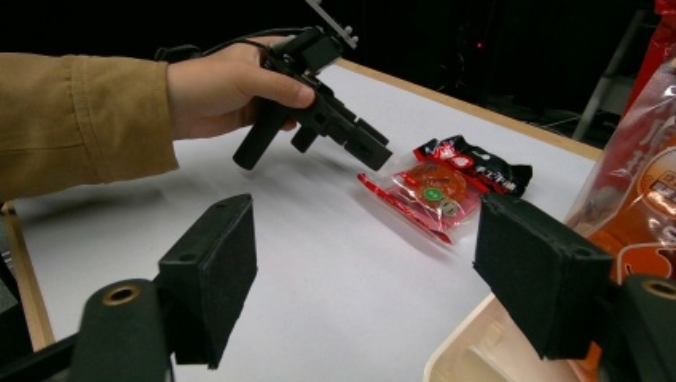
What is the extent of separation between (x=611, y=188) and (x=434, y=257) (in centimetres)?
12.9

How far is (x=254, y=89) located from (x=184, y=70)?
0.058 meters

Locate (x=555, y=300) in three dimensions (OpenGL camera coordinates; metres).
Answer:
(0.044, -0.022, -0.069)

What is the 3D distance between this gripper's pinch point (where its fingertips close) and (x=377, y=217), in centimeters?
21.5

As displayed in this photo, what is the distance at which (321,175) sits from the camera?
375 millimetres

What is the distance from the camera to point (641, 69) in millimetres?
201

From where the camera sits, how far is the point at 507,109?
2006 millimetres

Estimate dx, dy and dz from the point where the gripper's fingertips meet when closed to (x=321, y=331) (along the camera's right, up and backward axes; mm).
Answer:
(-20, -89, -122)

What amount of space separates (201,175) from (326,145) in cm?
14.7

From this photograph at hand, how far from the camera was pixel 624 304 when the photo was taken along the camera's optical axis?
61 millimetres

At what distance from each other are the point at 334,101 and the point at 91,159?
0.215 metres

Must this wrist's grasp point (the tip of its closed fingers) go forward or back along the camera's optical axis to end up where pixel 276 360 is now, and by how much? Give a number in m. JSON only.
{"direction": "forward", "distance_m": 0.106}

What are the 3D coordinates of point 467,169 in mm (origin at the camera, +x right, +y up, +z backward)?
(137, 23, -364)

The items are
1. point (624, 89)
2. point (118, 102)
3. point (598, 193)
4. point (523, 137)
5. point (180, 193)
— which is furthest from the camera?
point (624, 89)

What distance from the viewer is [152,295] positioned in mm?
62

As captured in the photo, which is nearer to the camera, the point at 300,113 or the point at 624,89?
the point at 300,113

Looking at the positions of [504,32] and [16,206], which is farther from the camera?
[504,32]

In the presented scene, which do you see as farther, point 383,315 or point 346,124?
point 346,124

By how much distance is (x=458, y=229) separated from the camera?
0.311 metres

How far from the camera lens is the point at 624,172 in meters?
0.206

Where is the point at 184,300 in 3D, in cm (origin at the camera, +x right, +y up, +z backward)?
(-3.0, -2.1, -6.7)

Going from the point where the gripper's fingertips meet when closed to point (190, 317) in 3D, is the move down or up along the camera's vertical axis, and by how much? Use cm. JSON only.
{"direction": "down", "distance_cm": 1.8}

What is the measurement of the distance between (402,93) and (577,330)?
1.686 feet

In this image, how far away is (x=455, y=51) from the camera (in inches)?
71.85

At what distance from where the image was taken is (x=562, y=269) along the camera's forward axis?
6.7 centimetres

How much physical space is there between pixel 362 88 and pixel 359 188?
26.4 cm

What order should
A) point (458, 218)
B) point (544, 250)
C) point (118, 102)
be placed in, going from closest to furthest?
point (544, 250), point (118, 102), point (458, 218)
